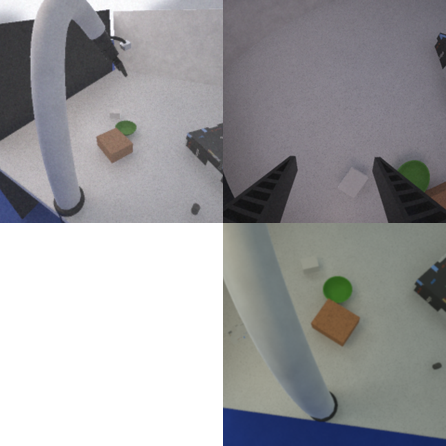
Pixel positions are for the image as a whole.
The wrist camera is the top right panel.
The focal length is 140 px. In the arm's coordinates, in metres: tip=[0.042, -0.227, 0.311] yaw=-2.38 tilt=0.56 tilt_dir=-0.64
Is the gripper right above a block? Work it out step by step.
Block: at (352, 182)
Spot straight below the gripper: (344, 157)
Offset right in the picture ≈ 0.018 m
Offset up in the picture ≈ -0.053 m
Picture right, in the arm's axes = (cos(yaw), sin(yaw)) = (cos(-2.38), sin(-2.38)) = (-0.724, -0.690)
Picture up, in the arm's axes = (-sin(yaw), cos(yaw)) = (0.690, -0.724)
Move = offset right × picture right + offset up × picture up = 0.018 × (-0.724, -0.690) + (-0.053) × (0.690, -0.724) = (-0.050, 0.026) m
New position = tip + move = (0.042, -0.227) + (-0.050, 0.026) = (-0.008, -0.201) m
Length of the move = √((-0.050)² + 0.026²) = 0.056 m
Lined up (within 0.02 m)? 0.056 ≥ 0.02, so no
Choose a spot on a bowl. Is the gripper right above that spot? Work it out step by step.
Bowl: at (416, 173)
Spot straight below the gripper: (344, 157)
Offset right in the picture ≈ 0.177 m
Offset up in the picture ≈ -0.051 m
Picture right, in the arm's axes = (cos(yaw), sin(yaw)) = (cos(-2.38), sin(-2.38)) = (-0.724, -0.690)
Picture up, in the arm's axes = (-sin(yaw), cos(yaw)) = (0.690, -0.724)
Move = offset right × picture right + offset up × picture up = 0.177 × (-0.724, -0.690) + (-0.051) × (0.690, -0.724) = (-0.163, -0.085) m
New position = tip + move = (0.042, -0.227) + (-0.163, -0.085) = (-0.121, -0.312) m
Length of the move = √((-0.163)² + (-0.085)²) = 0.184 m
Lined up (within 0.02 m)? 0.184 ≥ 0.02, so no
